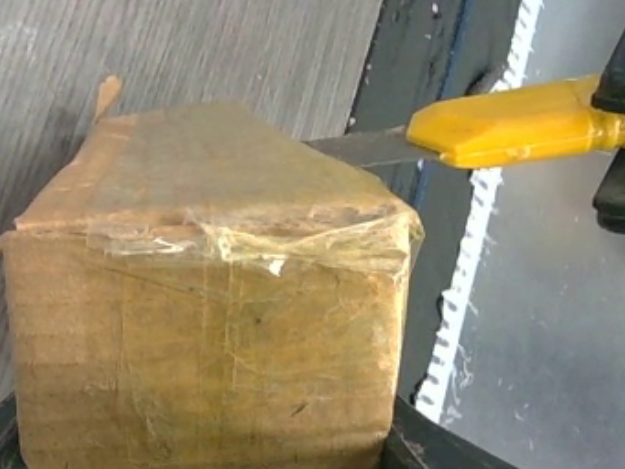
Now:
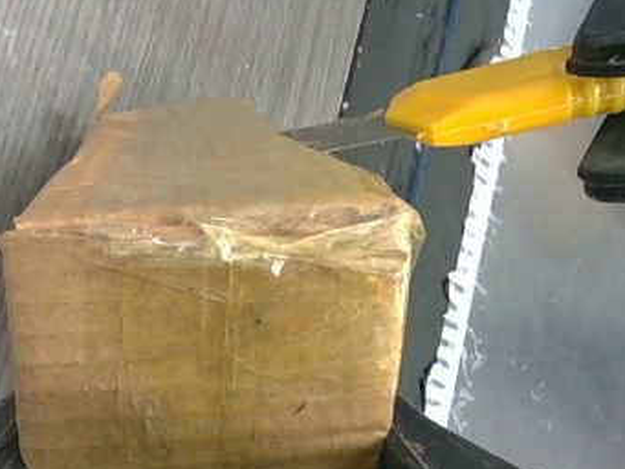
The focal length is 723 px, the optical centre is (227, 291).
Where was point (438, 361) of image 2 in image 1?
[429, 378]
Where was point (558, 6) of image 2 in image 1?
[560, 34]
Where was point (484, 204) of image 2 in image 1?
[480, 225]
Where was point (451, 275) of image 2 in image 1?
[445, 294]
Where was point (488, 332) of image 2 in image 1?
[477, 351]
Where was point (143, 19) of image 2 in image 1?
[161, 25]
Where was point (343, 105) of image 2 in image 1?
[350, 120]
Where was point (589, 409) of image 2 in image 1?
[569, 431]
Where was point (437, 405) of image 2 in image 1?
hidden
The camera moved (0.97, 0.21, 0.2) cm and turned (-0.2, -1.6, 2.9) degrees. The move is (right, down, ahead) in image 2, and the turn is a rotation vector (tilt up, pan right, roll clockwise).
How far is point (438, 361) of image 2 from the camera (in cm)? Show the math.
In image 1: (429, 378)
Lens distortion: small
Corrected for the turn = (429, 378) rotated by (0.2, 1.6, -2.9) degrees = (455, 365)
Shift in x = 455 - 438 = 17 px
Pixels from centre = 455 - 227 = 228 px
Depth = (focal length × move right - pixels from centre × move ahead) / shift = (723 × 0.97 - 228 × 0.2) / 17 = (701.31 - 45.6) / 17 = 655.71 / 17 = 38.6 cm
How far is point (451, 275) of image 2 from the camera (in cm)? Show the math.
In image 1: (445, 294)
Lens distortion: small
Corrected for the turn = (445, 294) rotated by (0.2, 1.6, -2.9) degrees = (467, 280)
Shift in x = 467 - 451 = 16 px
Pixels from centre = 467 - 227 = 240 px
Depth = (focal length × move right - pixels from centre × move ahead) / shift = (723 × 0.97 - 240 × 0.2) / 16 = (701.31 - 48) / 16 = 653.31 / 16 = 40.8 cm
